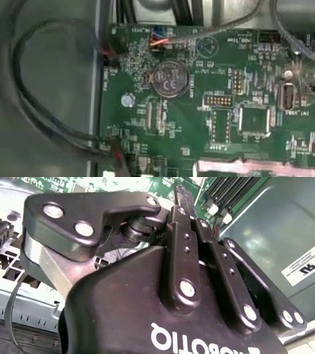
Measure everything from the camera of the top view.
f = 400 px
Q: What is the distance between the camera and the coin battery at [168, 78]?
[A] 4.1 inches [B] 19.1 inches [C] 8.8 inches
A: C
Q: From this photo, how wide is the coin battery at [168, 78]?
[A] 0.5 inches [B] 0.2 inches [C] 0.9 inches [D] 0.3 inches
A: C
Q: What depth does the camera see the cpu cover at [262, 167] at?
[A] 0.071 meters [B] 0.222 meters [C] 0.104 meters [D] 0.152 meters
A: B
